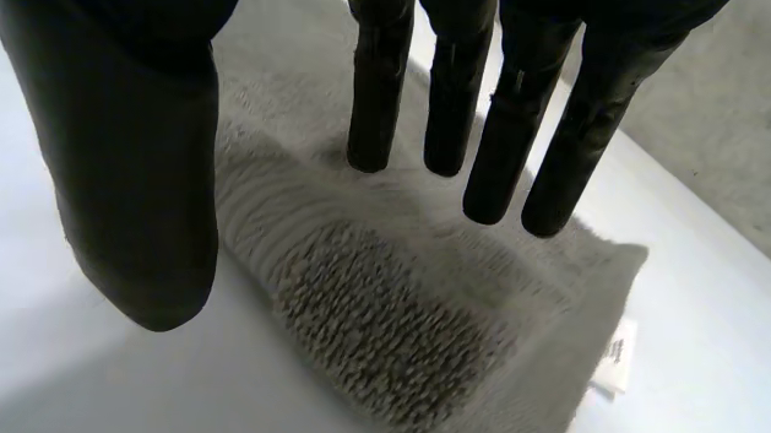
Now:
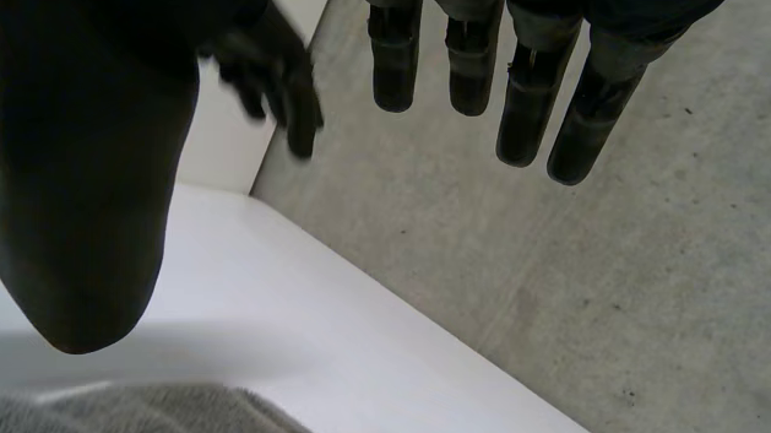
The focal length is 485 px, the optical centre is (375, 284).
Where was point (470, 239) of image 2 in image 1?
out of view
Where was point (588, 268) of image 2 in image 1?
out of view
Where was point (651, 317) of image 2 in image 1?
out of view
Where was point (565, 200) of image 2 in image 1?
out of view
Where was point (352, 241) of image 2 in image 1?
out of view
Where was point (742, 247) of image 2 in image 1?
out of view
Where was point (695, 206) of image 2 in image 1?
out of view
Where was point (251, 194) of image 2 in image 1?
out of view
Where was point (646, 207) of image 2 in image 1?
out of view
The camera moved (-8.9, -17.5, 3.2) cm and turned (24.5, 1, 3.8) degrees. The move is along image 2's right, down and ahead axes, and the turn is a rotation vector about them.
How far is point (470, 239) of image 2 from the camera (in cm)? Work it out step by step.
Same point in image 1: out of view, so can't triangulate
Depth ≈ 76.5 cm
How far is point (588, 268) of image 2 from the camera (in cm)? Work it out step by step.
Same point in image 1: out of view, so can't triangulate
Depth ≈ 67.2 cm
